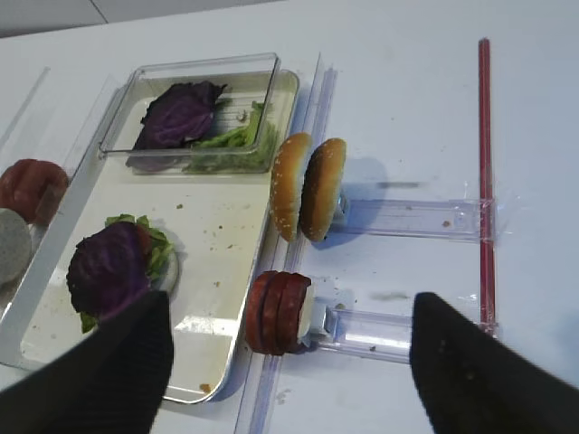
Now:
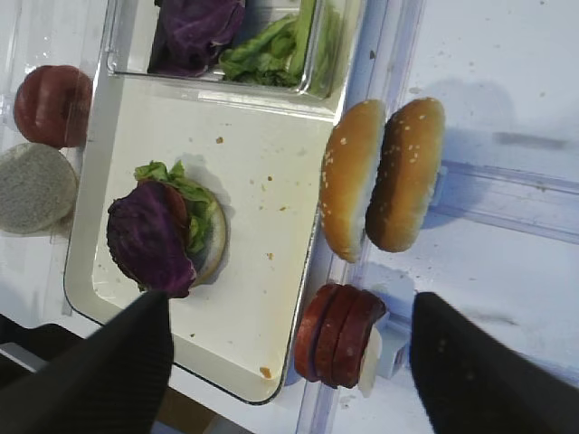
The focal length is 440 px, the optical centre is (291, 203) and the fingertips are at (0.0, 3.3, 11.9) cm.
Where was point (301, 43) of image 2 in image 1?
[251, 137]
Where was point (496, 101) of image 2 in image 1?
[375, 166]
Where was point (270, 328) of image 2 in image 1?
[212, 346]
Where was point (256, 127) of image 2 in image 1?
[211, 195]
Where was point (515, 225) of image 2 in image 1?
[396, 233]
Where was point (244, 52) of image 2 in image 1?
[209, 144]
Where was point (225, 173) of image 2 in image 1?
[182, 228]
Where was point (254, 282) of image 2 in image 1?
[201, 308]
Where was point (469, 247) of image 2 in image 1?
[370, 251]
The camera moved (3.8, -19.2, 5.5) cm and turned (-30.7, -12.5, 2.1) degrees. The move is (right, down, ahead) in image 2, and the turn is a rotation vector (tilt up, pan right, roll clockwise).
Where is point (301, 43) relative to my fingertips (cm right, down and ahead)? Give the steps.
Same point in image 1: (251, 137)
Lens distortion: small
With the camera's turn undone = (251, 137) rotated by (30.7, 12.5, -2.1) degrees = (344, -158)
Disparity in y = -158 - 43 = -201 px
Pixels from centre = -158 - 203 = -361 px
Depth = (focal length * move down - pixels from centre * move ahead) / disparity = (440 * (-19.2) - (-361) * 5.5) / (-201) = (-8448 - (-1985.5)) / (-201) = -6462.5 / (-201) = 32.2 cm
Right of the camera = (x - centre x) * depth / focal length = (301 - 291) * 32.2 / 440 = 0.7 cm
Down from the camera = (y - centre y) * depth / focal length = (43 - 203) * 32.2 / 440 = -11.7 cm
Offset = (right, down, depth) - fingertips = (0.7, -11.7, 32.2) - (0.0, 3.3, 11.9) = (0.7, -15.0, 20.3) cm
Between the fingers? no
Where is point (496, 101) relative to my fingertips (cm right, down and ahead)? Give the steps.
Same point in image 1: (375, 166)
Lens distortion: small
With the camera's turn undone = (375, 166) rotated by (30.7, 12.5, -2.1) degrees = (510, -135)
Disparity in y = -135 - 101 = -236 px
Pixels from centre = -135 - 203 = -338 px
Depth = (focal length * move down - pixels from centre * move ahead) / disparity = (440 * (-19.2) - (-338) * 5.5) / (-236) = (-8448 - (-1859)) / (-236) = -6589 / (-236) = 27.9 cm
Right of the camera ~ 12.8 cm
Down from the camera ~ -6.4 cm
Offset = (right, down, depth) - fingertips = (12.8, -6.4, 27.9) - (0.0, 3.3, 11.9) = (12.8, -9.7, 16.0) cm
Between the fingers? no
